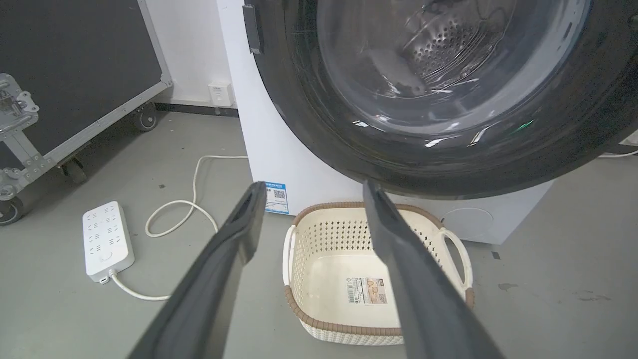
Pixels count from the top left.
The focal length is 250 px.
Input: is there a black wheeled case here
(Y/N)
Output: Y
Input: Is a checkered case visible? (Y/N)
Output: N
Input: Which one's further back, the spot at pixel (x=317, y=286) or the spot at pixel (x=539, y=160)?
Output: Probably the spot at pixel (x=317, y=286).
Input: How far back from the lens is the spot at pixel (x=310, y=90)? Answer in millimeters.
Output: The camera is 390 millimeters from the spot at pixel (x=310, y=90).
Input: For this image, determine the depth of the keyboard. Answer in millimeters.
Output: The camera can't see the keyboard from here.
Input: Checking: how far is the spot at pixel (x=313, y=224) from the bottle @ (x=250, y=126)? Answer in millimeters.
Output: I can't tell, because I don't see any bottle.
